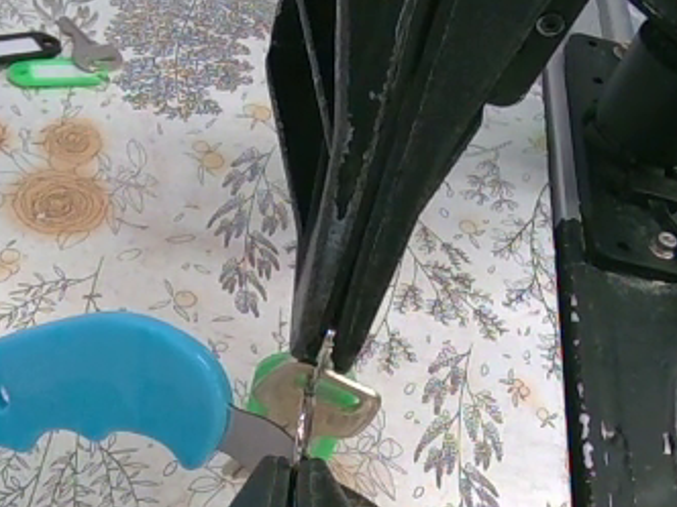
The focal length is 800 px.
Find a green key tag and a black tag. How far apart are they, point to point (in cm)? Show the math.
Green key tag: pixel (56, 72), depth ≈ 39.8 cm
Black tag: pixel (7, 47), depth ≈ 40.0 cm
Difference across the image ≈ 2.9 cm
Depth difference = 40.0 - 39.8 = 0.2 cm
Total distance = √(difference across the image² + depth difference²) = √(2.9² + 0.2²) = 2.9 cm
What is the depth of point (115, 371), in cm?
16.0
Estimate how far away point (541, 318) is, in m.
0.363
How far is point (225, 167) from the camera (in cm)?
38.4
